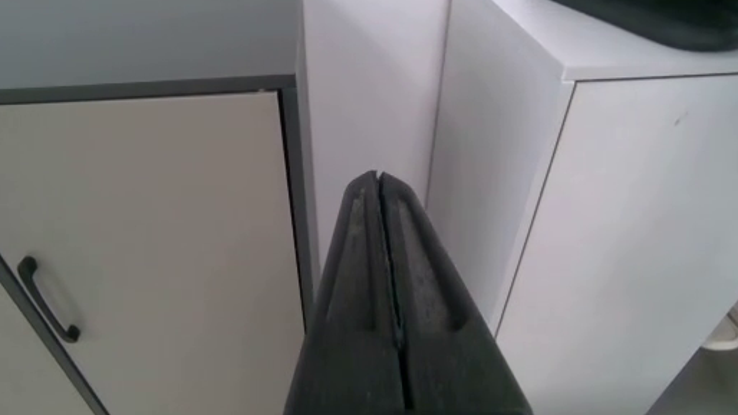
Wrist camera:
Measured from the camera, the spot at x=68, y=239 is 26.3 cm away.
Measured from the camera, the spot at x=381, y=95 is 45.8 cm away.
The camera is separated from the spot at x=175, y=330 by 32.8 cm.
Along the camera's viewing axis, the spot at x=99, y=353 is 33.6 cm out.
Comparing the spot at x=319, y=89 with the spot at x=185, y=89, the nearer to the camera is the spot at x=185, y=89.
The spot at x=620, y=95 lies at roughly 23.9 cm from the camera.
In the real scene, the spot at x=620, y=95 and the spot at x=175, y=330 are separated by 31.4 cm, point to point.
